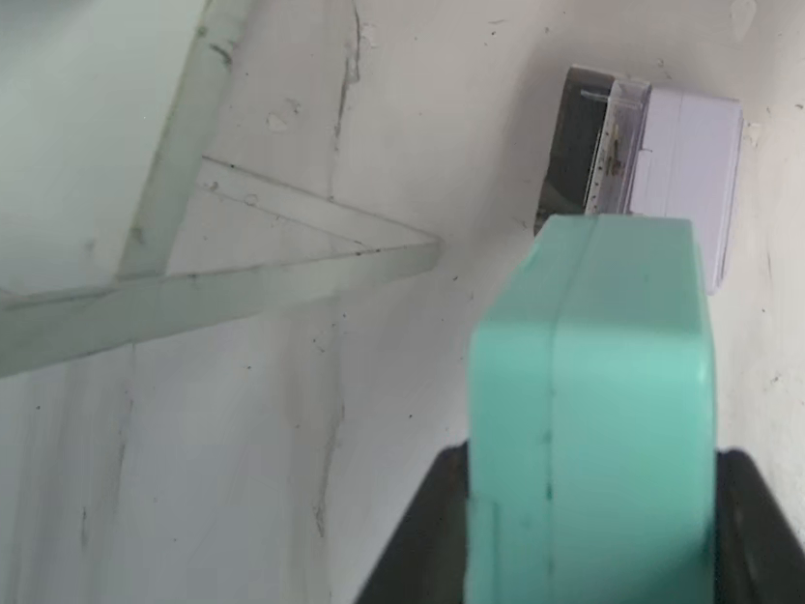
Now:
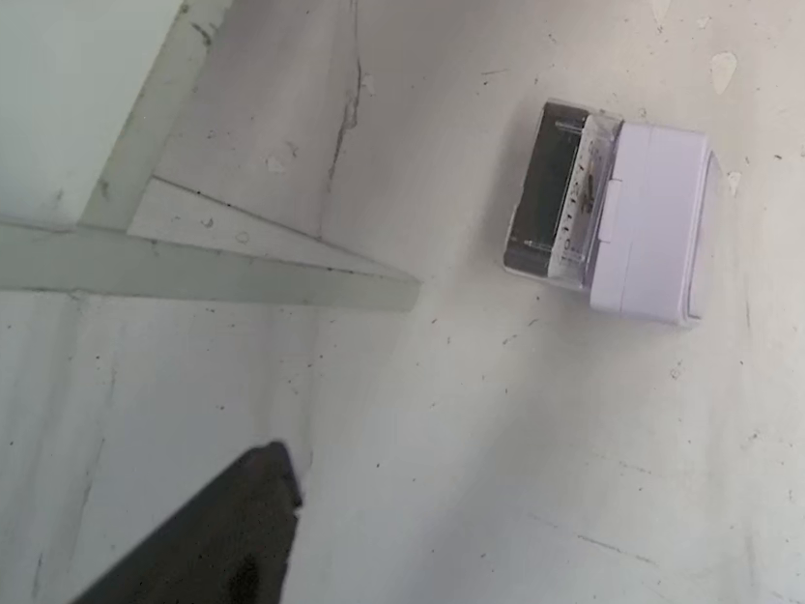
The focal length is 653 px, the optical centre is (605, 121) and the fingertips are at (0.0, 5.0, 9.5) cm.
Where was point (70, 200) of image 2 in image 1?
[103, 251]
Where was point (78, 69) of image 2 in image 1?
[89, 103]
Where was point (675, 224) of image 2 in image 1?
[708, 194]
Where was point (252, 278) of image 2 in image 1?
[285, 283]
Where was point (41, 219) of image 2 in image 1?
[81, 285]
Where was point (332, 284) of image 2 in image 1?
[361, 267]
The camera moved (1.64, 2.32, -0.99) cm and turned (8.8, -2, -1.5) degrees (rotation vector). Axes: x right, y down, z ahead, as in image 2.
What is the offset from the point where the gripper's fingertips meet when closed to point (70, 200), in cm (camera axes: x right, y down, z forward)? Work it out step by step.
Match in image 1: (103, 251)
Lens distortion: small
Corrected for the turn = (103, 251) rotated by (-8.8, 2, 1.5) degrees = (114, 341)
Disparity in y = 341 - 200 = 141 px
Pixels from centre = 341 - 121 = 220 px
Depth = (focal length × move down - pixels from centre × move ahead) / disparity = (653 × 2.32 - 220 × (-0.99)) / 141 = (1514.96 - (-217.8)) / 141 = 1732.76 / 141 = 12.3 cm
Right of the camera = (x - centre x) × depth / focal length = (70 - 605) × 12.3 / 653 = -10.1 cm
Down from the camera = (y - centre y) × depth / focal length = (200 - 121) × 12.3 / 653 = 1.5 cm
From the fingertips = (right, down, depth) - fingertips = (-10.1, 1.5, 12.3) - (0.0, 5.0, 9.5) = (-10.1, -3.5, 2.8) cm
If I closed now, would that point be between the fingertips? no
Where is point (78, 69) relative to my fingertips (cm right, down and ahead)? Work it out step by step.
Match in image 1: (89, 103)
Lens distortion: small
Corrected for the turn = (89, 103) rotated by (-8.8, 2, 1.5) degrees = (121, 190)
Disparity in y = 190 - 69 = 121 px
Pixels from centre = 190 - 121 = 69 px
Depth = (focal length × move down - pixels from centre × move ahead) / disparity = (653 × 2.32 - 69 × (-0.99)) / 121 = (1514.96 - (-68.31)) / 121 = 1583.27 / 121 = 13.1 cm
Right of the camera = (x - centre x) × depth / focal length = (78 - 605) × 13.1 / 653 = -10.6 cm
Down from the camera = (y - centre y) × depth / focal length = (69 - 121) × 13.1 / 653 = -1.0 cm
From the fingertips = (right, down, depth) - fingertips = (-10.6, -1.0, 13.1) - (0.0, 5.0, 9.5) = (-10.6, -6.0, 3.6) cm
If I closed now, would that point be between the fingertips? no
